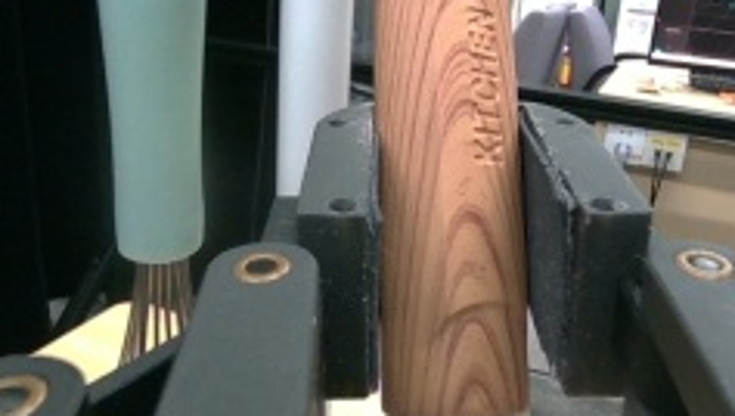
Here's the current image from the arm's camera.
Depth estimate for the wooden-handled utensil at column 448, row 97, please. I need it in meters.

0.093

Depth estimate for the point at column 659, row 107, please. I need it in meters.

1.060

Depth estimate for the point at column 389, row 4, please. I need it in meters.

0.100

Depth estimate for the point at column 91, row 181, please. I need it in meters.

1.503

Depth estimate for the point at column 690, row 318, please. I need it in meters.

0.064

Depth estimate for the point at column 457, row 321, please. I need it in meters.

0.089

